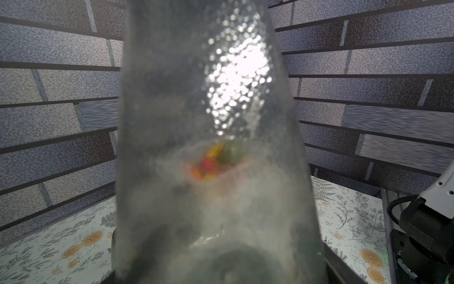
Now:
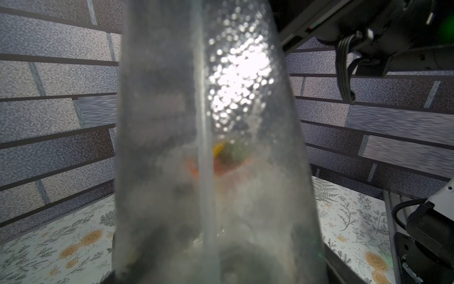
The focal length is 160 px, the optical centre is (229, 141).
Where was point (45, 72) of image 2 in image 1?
[47, 78]
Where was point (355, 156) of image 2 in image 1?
[352, 155]
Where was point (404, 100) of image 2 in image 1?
[398, 99]
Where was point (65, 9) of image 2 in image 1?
[66, 18]
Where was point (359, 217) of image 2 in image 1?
[355, 215]
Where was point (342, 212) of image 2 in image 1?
[339, 210]
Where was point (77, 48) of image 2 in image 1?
[78, 54]
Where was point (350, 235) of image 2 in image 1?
[347, 233]
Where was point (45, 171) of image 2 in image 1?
[47, 174]
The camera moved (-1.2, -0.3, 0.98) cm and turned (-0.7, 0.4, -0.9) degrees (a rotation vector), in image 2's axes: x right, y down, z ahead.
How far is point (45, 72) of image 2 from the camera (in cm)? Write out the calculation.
Same point in image 1: (47, 78)
Lens distortion: small
With the camera's turn undone = (47, 78) rotated by (0.7, -0.4, 0.9) degrees = (45, 72)
Disparity in x = 45 − 45 = 0 px, too small to triangulate
Depth by eye ≈ 39.1 cm
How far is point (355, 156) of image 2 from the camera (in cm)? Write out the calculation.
Same point in image 1: (352, 155)
Lens distortion: small
With the camera's turn undone = (352, 155) rotated by (0.7, -0.4, 0.9) degrees = (350, 155)
Disparity in x = 350 − 355 = -5 px, too small to triangulate
Depth by eye ≈ 60.8 cm
